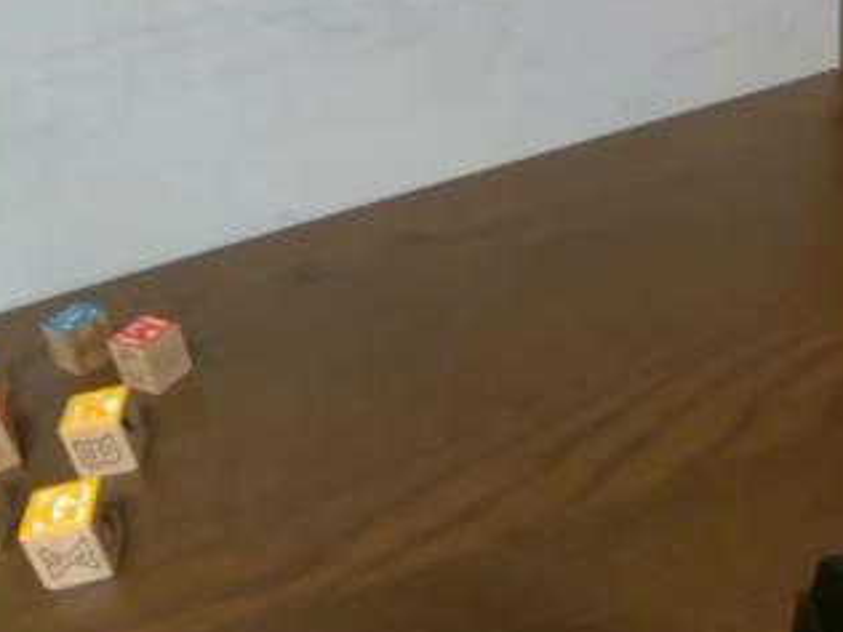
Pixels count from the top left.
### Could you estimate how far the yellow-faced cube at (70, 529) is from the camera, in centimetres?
Around 34.7 centimetres.

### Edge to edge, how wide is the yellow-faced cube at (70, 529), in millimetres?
Around 37 millimetres.

